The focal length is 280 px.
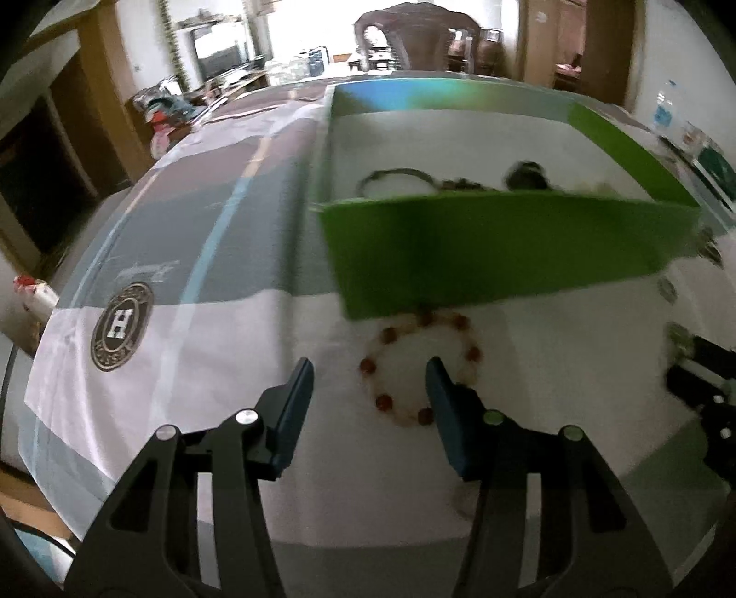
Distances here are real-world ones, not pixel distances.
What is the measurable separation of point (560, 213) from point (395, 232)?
69 mm

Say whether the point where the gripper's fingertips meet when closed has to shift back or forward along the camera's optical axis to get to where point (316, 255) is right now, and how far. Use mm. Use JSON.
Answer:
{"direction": "forward", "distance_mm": 46}

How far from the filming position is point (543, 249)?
0.109 metres

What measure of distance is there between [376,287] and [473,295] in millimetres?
50

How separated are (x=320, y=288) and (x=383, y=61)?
3.696 meters

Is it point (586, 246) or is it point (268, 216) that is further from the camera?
point (268, 216)

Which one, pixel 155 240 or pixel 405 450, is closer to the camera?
pixel 405 450

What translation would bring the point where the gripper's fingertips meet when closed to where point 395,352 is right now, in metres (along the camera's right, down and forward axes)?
(0.013, -0.006, 0.002)

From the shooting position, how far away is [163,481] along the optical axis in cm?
4.4

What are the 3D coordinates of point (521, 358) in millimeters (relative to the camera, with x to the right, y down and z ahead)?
(76, 33, 123)

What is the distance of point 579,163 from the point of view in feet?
0.652

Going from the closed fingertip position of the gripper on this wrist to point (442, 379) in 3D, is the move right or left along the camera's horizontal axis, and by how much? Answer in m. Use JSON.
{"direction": "right", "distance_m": 0.027}

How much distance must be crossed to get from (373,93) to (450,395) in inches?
9.93

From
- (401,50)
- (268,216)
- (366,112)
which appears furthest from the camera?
(401,50)

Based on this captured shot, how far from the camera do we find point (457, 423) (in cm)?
7.4

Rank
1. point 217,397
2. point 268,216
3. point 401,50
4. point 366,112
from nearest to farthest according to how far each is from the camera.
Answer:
1. point 217,397
2. point 268,216
3. point 366,112
4. point 401,50

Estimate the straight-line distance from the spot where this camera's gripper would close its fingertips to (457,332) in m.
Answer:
0.047

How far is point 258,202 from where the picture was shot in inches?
8.62

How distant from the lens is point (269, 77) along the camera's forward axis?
10.818ft

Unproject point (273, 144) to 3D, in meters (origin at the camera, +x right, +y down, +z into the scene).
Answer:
(-0.115, -0.178, 0.295)

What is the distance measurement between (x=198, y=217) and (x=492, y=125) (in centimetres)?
30.0

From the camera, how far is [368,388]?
123 millimetres

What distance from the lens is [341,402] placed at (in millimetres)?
120

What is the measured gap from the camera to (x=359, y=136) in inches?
9.36

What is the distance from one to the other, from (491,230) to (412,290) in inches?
1.77

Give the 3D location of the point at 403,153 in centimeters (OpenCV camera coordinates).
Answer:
(3.2, -12.6, 23.4)

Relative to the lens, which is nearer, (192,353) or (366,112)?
(192,353)
